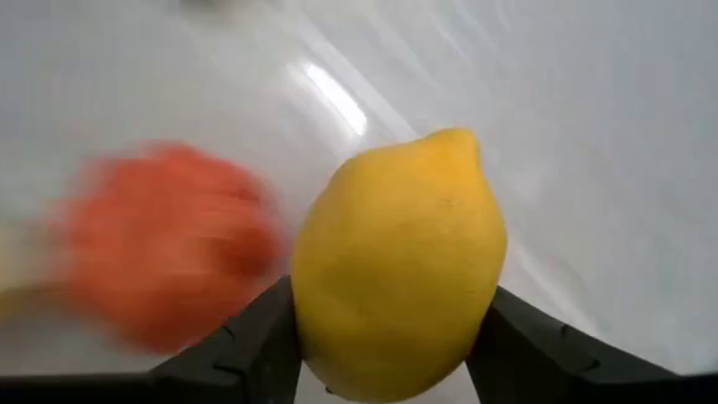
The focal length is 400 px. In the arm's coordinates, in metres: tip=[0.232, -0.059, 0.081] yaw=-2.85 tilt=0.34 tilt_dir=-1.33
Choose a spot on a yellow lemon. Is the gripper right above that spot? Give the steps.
Yellow lemon: pixel (399, 267)
Where the gripper would land: (377, 291)
Error right in the picture ≈ 0.001 m
Error up in the picture ≈ 0.010 m
Picture right, in the arm's axes = (cos(yaw), sin(yaw)) = (cos(-2.85), sin(-2.85)) = (-0.958, -0.287)
Picture up, in the arm's axes = (-sin(yaw), cos(yaw)) = (0.287, -0.958)
Move = error right × picture right + error up × picture up = 0.001 × (-0.958, -0.287) + 0.010 × (0.287, -0.958) = (0.002, -0.010) m
Goal = tip + move = (0.232, -0.059) + (0.002, -0.010) = (0.234, -0.069) m
Length of the move = √(0.002² + (-0.010)²) = 0.010 m
Lined up (within 0.02 m)? 0.010 < 0.02, so yes
